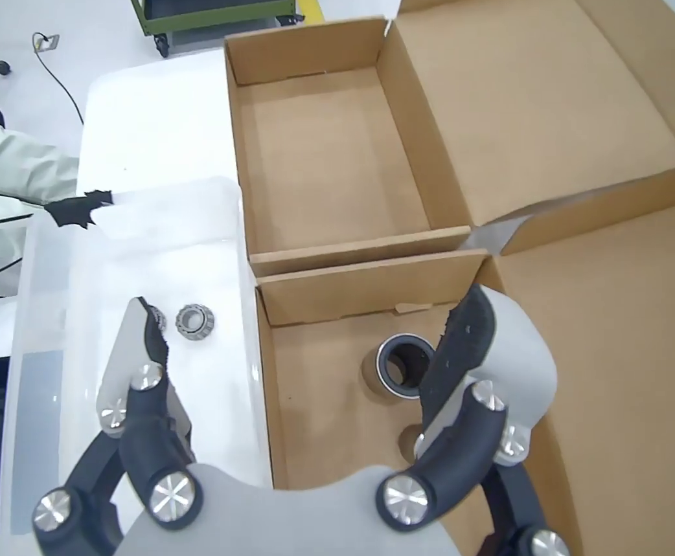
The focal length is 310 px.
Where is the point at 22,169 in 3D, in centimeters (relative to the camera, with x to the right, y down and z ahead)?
(-64.4, -22.6, 54.4)

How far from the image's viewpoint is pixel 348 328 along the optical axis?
31.9 cm

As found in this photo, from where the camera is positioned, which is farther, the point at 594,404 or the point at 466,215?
the point at 466,215

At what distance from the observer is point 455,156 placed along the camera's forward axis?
315mm

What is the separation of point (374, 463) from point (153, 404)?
0.850 ft

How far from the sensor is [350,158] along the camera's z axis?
0.390 meters

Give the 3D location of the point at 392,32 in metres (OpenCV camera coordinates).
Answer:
(0.068, -0.306, 0.388)

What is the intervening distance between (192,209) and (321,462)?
10.60 inches

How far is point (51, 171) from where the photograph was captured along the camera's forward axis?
22.73 inches

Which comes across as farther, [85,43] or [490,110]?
[85,43]

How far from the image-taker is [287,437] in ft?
0.930

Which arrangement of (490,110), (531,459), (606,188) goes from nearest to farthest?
(606,188), (531,459), (490,110)

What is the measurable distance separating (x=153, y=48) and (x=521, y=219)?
1.738 m

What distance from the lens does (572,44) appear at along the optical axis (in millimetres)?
328

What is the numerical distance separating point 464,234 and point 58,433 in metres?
0.439

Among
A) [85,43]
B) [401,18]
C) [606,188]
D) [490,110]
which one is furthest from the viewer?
[85,43]

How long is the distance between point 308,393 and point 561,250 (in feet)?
0.822

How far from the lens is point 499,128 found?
0.317m

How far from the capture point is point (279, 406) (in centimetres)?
29.2

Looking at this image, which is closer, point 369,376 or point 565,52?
point 369,376

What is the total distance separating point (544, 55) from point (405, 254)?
10.52 inches

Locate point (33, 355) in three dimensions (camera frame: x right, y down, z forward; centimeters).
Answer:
(-24.8, 6.3, 21.7)

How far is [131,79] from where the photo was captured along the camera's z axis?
43.1 cm
